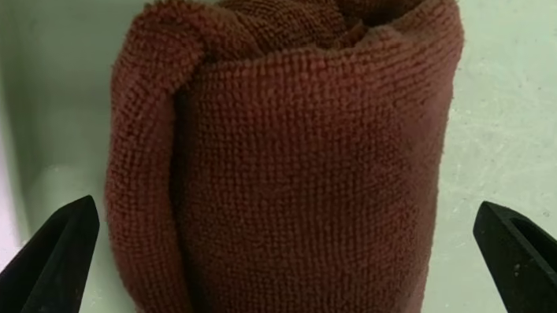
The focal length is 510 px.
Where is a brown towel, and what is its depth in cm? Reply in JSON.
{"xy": [283, 85], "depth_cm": 7.7}
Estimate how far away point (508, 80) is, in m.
0.137
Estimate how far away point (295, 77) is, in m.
0.076
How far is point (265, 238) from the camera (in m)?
0.091
